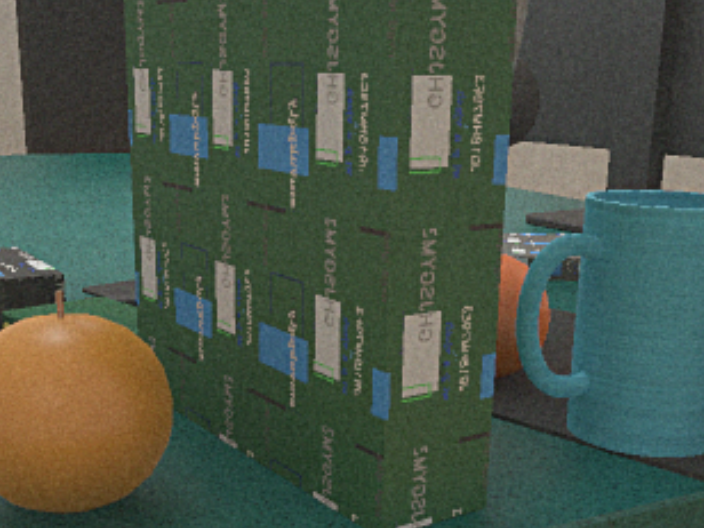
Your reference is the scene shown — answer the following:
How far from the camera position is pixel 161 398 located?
381mm

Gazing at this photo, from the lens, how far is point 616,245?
17.57 inches

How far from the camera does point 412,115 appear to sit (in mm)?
345

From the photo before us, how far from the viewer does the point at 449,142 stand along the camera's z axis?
35.6cm

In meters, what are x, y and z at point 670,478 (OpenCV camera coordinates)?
(0.137, 0.092, 0.432)

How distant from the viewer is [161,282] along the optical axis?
1.655 ft

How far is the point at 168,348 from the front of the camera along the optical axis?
506 millimetres

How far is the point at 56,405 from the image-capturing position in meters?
0.352

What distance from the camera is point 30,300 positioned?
26.36 inches

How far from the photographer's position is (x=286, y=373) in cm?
41.3
